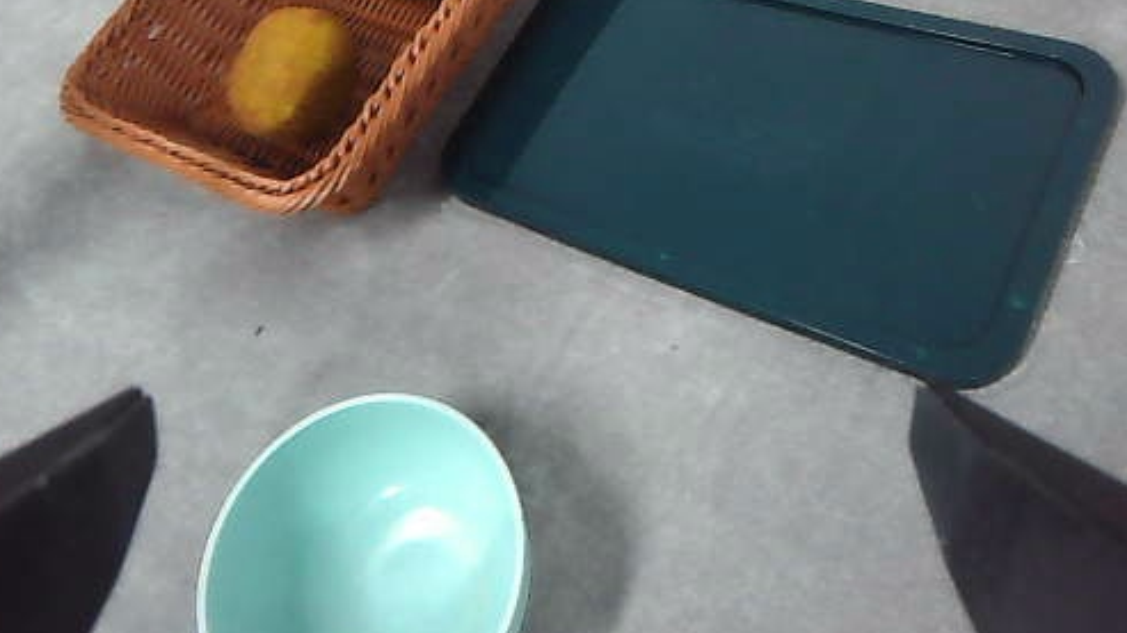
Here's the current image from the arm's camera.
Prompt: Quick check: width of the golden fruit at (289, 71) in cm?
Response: ~5.7 centimeters

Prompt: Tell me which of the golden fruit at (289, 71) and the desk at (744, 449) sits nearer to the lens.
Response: the desk

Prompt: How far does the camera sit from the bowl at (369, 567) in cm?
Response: ~39.9 centimeters

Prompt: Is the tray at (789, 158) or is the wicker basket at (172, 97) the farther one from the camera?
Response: the wicker basket

